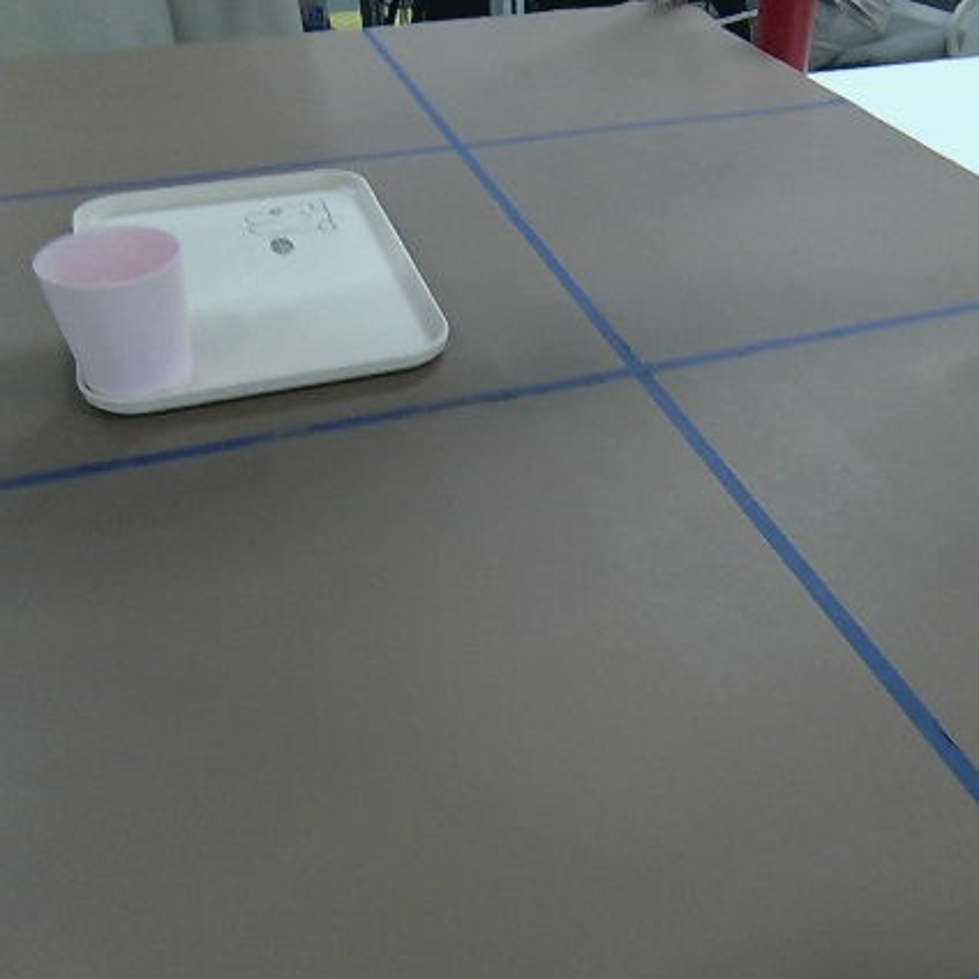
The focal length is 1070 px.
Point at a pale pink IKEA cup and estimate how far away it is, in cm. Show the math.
Pixel: (109, 278)
Endpoints: (103, 229), (123, 397)
Size in the image = √((123 - 103)² + (397 - 229)²) = 169 px
Actual size ≈ 9.6 cm
Distance from the camera = focal length · actual size / size in the image = 1070 · 9.6 / 169 = 60.8 cm
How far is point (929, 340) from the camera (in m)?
0.690
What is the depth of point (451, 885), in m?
0.382
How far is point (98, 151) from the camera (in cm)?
92.5
